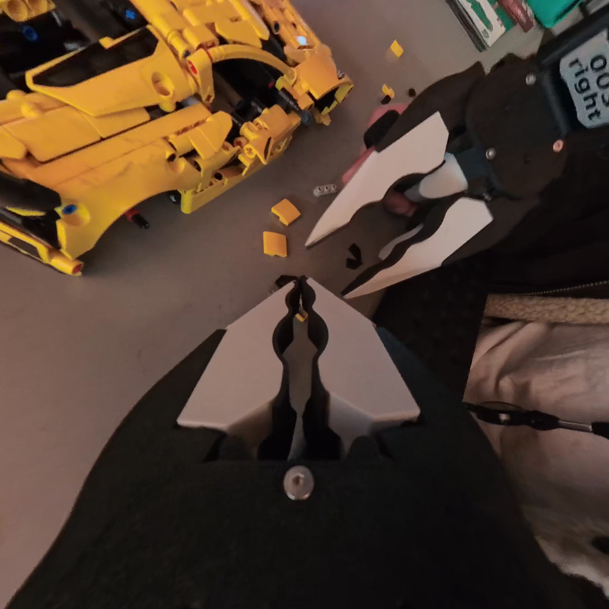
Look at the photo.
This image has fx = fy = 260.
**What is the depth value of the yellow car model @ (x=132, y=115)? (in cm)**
Somewhere near 11.2cm.

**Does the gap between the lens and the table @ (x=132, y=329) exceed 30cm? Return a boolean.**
False

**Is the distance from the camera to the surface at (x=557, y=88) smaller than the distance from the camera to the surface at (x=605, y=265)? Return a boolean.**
True

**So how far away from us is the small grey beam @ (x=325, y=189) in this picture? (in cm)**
Roughly 21.7cm from the viewpoint.

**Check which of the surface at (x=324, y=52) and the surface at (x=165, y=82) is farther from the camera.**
The surface at (x=324, y=52) sits farther back.

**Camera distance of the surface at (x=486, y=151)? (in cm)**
Approximately 14.5cm.

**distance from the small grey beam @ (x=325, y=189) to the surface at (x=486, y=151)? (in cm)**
Approximately 11.2cm.

